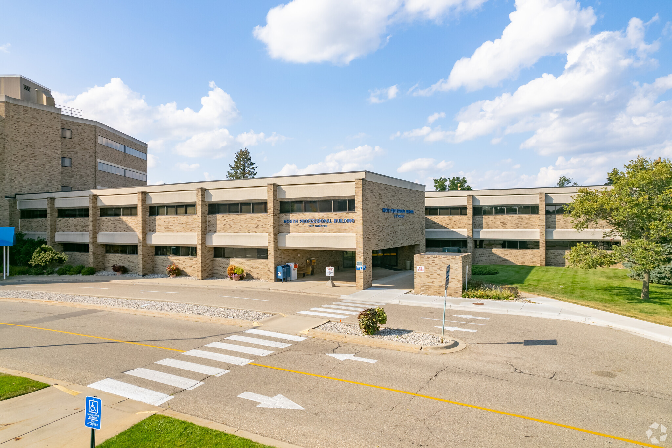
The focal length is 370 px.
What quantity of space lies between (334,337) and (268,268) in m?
17.5

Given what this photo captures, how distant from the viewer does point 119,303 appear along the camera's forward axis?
22.6m

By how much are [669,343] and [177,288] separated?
29722 millimetres

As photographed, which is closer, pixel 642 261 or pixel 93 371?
pixel 93 371

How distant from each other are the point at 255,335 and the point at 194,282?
18.4 m

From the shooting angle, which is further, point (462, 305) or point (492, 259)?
point (492, 259)

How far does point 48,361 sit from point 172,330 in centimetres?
476

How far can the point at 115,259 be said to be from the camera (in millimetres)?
39688

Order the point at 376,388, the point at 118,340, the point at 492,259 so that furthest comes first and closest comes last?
the point at 492,259, the point at 118,340, the point at 376,388

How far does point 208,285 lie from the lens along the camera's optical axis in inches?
1200

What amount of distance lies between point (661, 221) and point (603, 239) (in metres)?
17.3

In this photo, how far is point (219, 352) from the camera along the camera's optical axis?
13.7 meters

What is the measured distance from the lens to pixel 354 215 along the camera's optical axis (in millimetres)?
28172

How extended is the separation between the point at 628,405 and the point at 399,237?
2362 centimetres

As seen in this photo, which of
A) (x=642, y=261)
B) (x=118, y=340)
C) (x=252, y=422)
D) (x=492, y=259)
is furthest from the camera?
(x=492, y=259)

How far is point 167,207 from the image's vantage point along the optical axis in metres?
36.1

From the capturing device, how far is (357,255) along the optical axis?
27500mm

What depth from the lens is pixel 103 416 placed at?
29.1 feet

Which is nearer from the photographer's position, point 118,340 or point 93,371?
point 93,371

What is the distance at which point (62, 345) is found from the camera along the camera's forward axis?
14.8 meters

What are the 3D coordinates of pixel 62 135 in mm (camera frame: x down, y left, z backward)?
(-11369, 35334, -48031)

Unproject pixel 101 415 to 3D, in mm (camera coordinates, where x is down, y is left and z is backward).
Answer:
(4702, 5759, -9156)

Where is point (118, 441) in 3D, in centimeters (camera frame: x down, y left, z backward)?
(442, 441, -757)
